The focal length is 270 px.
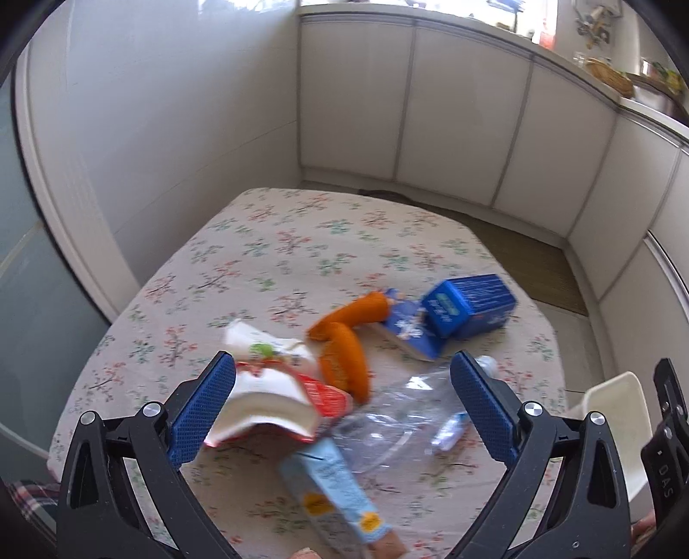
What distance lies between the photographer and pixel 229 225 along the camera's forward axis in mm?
417

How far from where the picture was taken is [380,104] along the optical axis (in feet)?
2.475

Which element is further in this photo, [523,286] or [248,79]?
[523,286]

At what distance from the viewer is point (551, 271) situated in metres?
0.784

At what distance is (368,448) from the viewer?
175 millimetres

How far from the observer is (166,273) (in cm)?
33.5

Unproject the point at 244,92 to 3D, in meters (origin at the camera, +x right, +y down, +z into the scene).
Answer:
(-0.269, -0.510, 0.548)

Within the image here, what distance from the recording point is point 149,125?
0.336 meters

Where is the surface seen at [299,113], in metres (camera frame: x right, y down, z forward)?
(-0.167, -0.634, 0.851)

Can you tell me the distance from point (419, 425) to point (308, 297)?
0.642ft

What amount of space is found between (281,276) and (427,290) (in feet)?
0.629

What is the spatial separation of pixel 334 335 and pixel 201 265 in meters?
0.232

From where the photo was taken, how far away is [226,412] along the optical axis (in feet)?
0.478

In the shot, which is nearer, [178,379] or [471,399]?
[471,399]

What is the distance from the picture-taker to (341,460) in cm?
16.2

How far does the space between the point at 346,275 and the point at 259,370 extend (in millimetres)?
199

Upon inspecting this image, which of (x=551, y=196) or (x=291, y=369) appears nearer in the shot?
(x=291, y=369)

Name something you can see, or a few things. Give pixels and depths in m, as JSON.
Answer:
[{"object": "light blue tube", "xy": [339, 494], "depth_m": 0.136}, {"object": "red-and-white carton", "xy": [275, 400], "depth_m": 0.152}]
